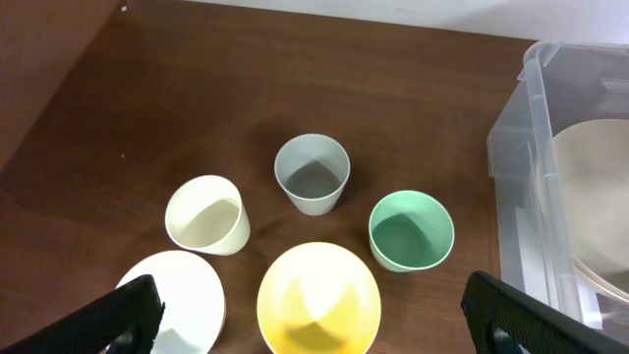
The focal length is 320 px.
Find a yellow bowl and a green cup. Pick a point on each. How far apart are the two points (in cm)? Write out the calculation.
Yellow bowl: pixel (317, 295), depth ≈ 35.5 cm
Green cup: pixel (411, 226), depth ≈ 37.3 cm
Offset in the image plane ≈ 13.2 cm
Depth offset = 37.3 - 35.5 = 1.8 cm
Total distance = √(offset in the image plane² + depth offset²) = √(13.2² + 1.8²) = 13.3 cm
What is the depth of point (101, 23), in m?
0.57
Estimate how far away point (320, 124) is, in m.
0.46
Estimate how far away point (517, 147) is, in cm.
34.2
